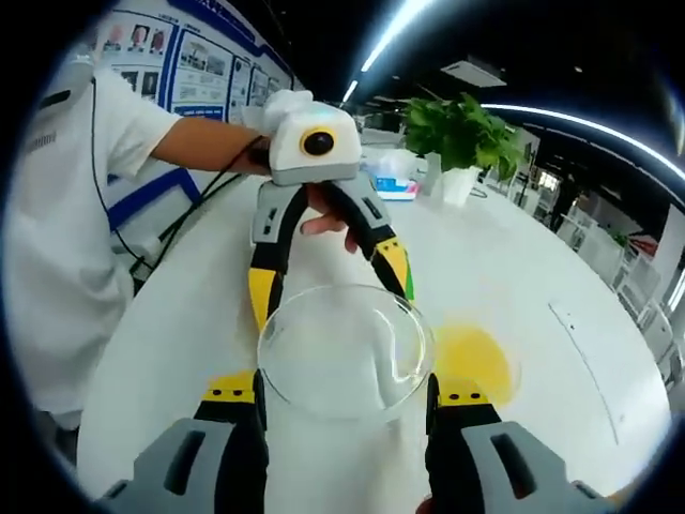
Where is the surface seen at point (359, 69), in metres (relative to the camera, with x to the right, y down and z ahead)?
(0.166, -4.749, 4.000)

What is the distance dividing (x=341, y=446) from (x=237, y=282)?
18.0 centimetres

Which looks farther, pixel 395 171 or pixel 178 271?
pixel 395 171

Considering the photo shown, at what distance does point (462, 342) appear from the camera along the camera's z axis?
19.4cm

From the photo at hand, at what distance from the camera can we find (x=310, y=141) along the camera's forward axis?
144 mm

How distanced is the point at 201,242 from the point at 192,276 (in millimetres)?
73

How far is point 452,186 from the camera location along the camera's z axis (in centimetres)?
55.4

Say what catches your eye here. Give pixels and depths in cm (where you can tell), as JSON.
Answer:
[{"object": "blue box", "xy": [398, 189], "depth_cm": 47.5}, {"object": "lid", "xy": [343, 349]}, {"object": "potted plant", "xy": [461, 129], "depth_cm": 41.2}]

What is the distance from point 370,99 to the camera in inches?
184.37

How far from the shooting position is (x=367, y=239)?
0.174 m

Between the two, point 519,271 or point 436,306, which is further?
point 519,271

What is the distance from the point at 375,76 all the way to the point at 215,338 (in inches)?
240.93

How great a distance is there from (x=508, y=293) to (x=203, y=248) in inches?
16.76

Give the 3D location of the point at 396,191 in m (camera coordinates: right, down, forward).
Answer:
(0.098, -0.161, 0.477)

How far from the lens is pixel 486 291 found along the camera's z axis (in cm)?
27.3

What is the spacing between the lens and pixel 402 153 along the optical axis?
45.7 cm

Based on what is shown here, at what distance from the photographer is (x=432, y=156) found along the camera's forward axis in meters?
0.537

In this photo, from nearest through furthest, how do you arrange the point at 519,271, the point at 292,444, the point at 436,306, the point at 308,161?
the point at 292,444 → the point at 308,161 → the point at 436,306 → the point at 519,271
